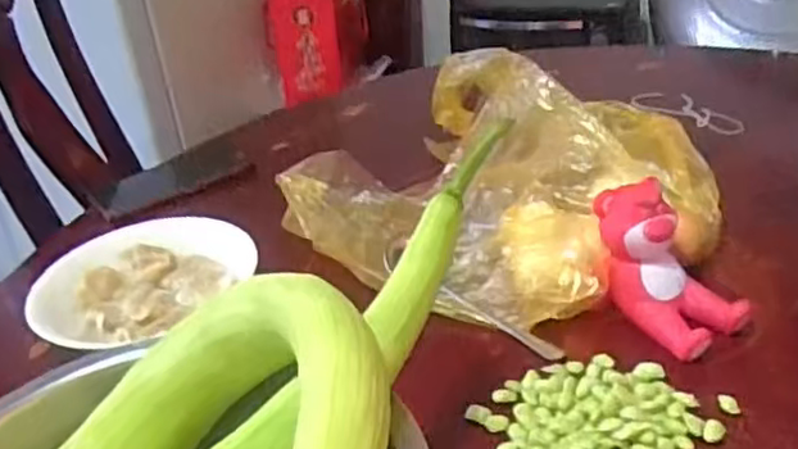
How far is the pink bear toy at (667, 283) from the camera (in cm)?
57.8
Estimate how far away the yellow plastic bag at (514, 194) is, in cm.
71.4
